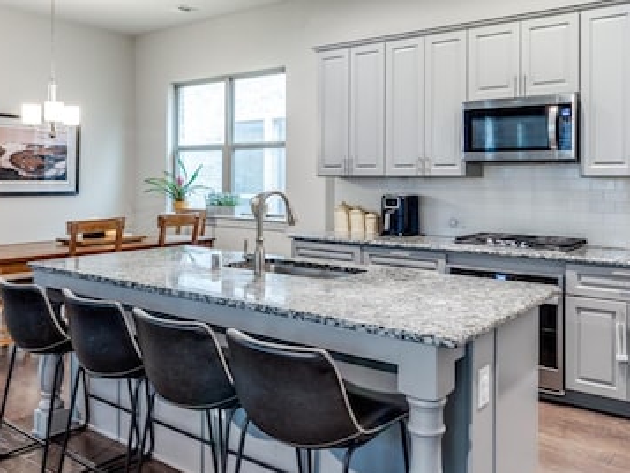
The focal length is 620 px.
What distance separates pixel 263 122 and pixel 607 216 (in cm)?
326

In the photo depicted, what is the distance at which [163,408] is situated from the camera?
9.73ft

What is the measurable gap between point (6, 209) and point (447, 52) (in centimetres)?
442

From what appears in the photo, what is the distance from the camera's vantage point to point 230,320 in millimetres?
2378

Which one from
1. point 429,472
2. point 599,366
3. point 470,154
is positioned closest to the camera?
point 429,472

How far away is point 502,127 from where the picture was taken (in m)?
4.04

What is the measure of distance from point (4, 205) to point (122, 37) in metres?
2.30

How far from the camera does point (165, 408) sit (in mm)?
2956

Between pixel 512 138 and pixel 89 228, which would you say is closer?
pixel 512 138

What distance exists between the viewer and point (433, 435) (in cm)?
183

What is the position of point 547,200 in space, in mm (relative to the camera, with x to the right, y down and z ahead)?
(1590, -252, 4200)

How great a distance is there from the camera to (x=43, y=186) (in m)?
6.28

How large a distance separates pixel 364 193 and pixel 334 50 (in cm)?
120

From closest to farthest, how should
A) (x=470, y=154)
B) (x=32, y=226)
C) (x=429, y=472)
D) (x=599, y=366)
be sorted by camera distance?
(x=429, y=472) < (x=599, y=366) < (x=470, y=154) < (x=32, y=226)

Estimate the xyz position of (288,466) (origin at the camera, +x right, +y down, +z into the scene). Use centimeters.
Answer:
(-10, 89, 248)

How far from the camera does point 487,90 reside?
4.11 m

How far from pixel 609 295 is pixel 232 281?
2137 millimetres

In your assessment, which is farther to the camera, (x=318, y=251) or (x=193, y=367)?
(x=318, y=251)

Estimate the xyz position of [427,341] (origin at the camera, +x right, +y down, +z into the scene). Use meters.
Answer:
(0.32, 0.29, 1.75)

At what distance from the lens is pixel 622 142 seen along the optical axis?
12.0ft

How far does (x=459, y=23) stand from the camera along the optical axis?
4.27 metres

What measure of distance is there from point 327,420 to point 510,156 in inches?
108
